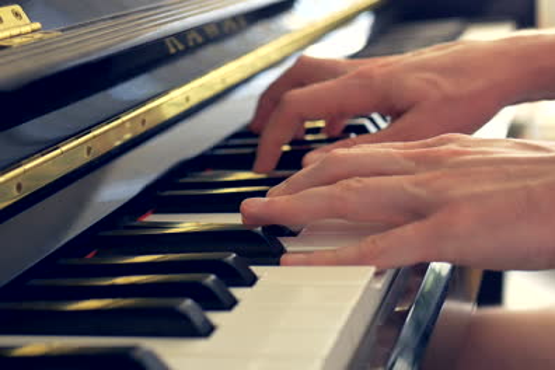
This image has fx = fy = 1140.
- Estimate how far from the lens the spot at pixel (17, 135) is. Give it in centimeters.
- 47.0 centimeters
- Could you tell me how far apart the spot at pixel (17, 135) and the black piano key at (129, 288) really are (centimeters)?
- 8.2 centimeters
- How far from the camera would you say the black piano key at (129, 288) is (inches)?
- 17.6 inches
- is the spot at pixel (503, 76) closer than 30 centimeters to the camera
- No
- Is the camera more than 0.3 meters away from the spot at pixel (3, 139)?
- Yes
